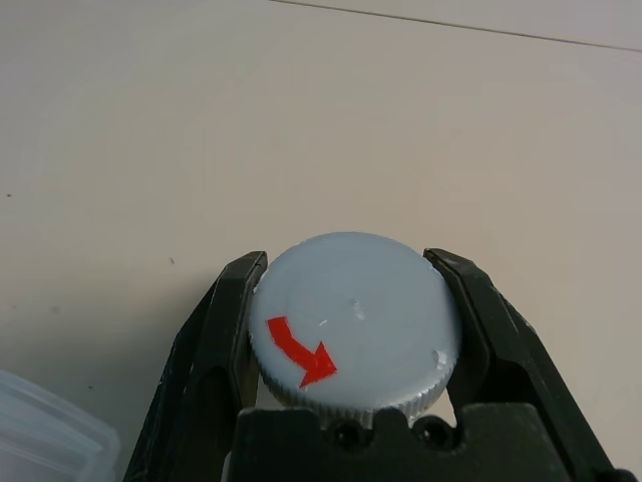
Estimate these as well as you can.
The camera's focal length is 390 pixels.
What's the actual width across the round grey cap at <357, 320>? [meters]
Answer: Best guess: 0.051 meters.
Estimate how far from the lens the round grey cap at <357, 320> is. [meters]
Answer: Approximately 0.091 meters.
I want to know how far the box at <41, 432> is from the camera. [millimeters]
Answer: I'd say 119 millimeters.
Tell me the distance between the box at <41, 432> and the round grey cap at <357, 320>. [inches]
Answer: My estimate is 4.1 inches.
